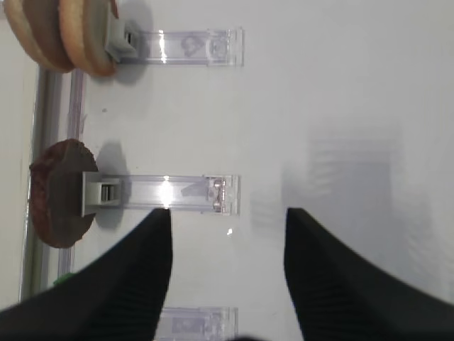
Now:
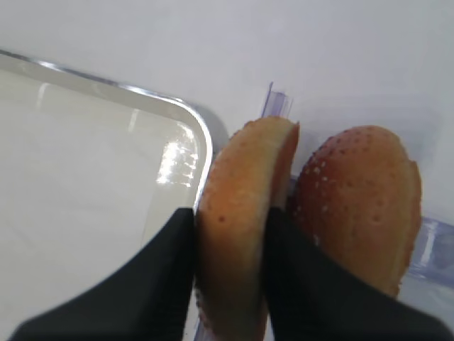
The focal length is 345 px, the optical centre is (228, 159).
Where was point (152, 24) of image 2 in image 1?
out of view
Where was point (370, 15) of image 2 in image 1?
out of view
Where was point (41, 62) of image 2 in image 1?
out of view
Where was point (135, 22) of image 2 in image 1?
out of view
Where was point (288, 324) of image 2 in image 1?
on the gripper
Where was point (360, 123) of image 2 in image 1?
out of view
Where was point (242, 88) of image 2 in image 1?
out of view
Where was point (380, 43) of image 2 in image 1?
out of view
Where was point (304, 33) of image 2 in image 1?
out of view
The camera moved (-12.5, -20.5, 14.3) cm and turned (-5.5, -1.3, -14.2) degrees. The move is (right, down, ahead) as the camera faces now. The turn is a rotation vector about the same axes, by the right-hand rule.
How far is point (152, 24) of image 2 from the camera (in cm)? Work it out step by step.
In image 1: out of view, so can't triangulate
Depth by eye ≈ 21.4 cm
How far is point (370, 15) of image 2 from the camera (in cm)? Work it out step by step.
In image 1: out of view, so can't triangulate
Depth by eye ≈ 20.4 cm
